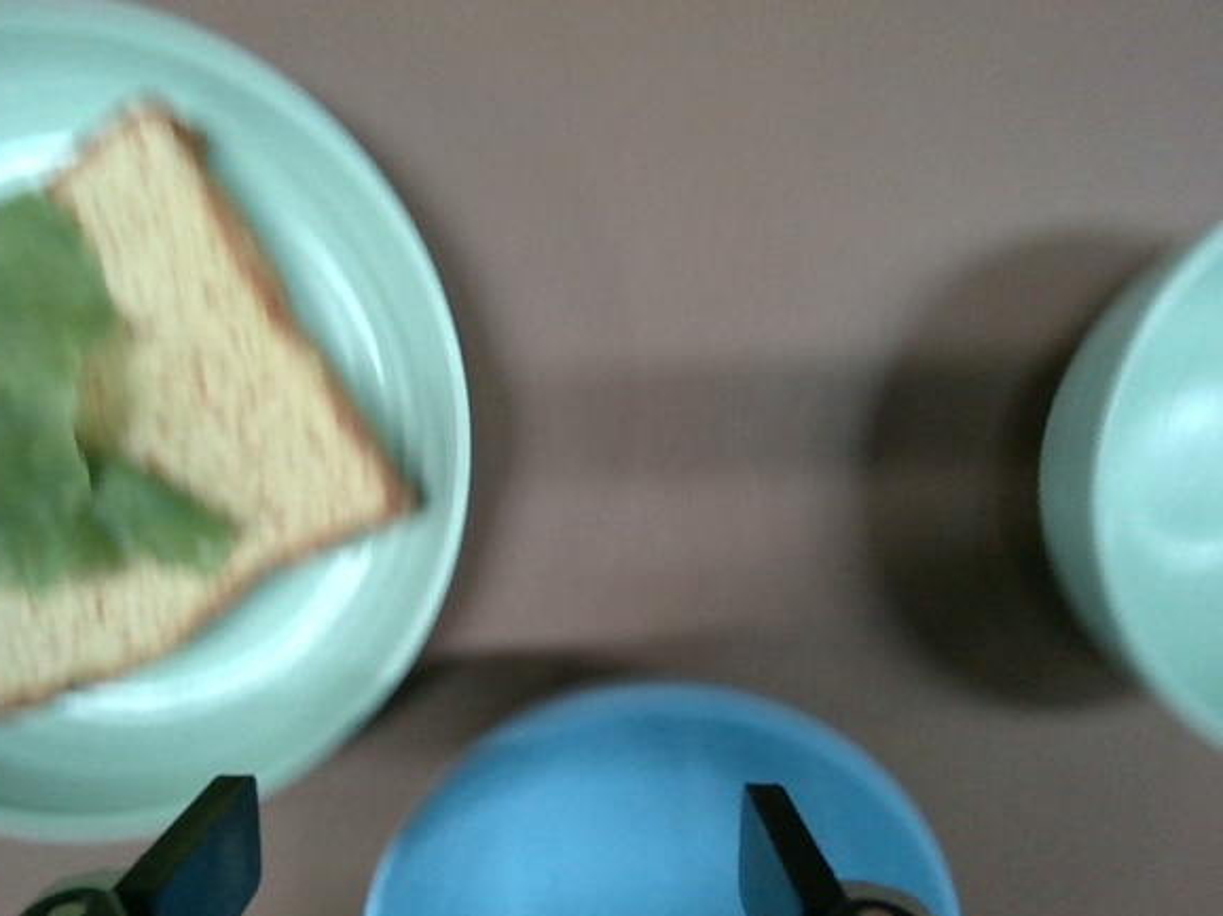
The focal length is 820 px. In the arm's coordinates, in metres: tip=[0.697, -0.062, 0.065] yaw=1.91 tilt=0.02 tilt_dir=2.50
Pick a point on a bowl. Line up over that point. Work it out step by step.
Bowl: pixel (1130, 460)
Going straight down, the gripper lands at: (507, 761)
Offset right in the picture ≈ 0.164 m
Offset up in the picture ≈ 0.069 m
Picture right, in the arm's axes = (cos(yaw), sin(yaw)) = (cos(1.91), sin(1.91)) = (-0.333, 0.943)
Picture up, in the arm's axes = (-sin(yaw), cos(yaw)) = (-0.943, -0.333)
Move = offset right · picture right + offset up · picture up = 0.164 · (-0.333, 0.943) + 0.069 · (-0.943, -0.333) = (-0.120, 0.132) m
Target = tip + move = (0.697, -0.062) + (-0.120, 0.132) = (0.577, 0.070) m
Length of the move = √((-0.120)² + 0.132²) = 0.178 m
Already lined up (within 0.02 m)? 0.178 ≥ 0.02, so no
